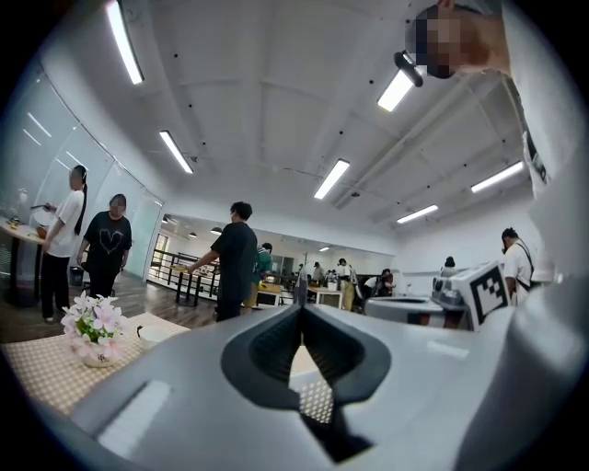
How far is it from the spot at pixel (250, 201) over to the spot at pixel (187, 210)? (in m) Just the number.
1.94
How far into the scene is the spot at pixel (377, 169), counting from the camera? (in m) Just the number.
2.60
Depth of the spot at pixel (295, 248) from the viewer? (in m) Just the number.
4.82
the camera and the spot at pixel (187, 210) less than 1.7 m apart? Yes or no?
no
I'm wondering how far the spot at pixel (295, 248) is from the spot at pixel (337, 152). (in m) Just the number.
3.26
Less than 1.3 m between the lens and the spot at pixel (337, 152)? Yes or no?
no
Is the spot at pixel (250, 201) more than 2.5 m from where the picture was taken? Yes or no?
yes
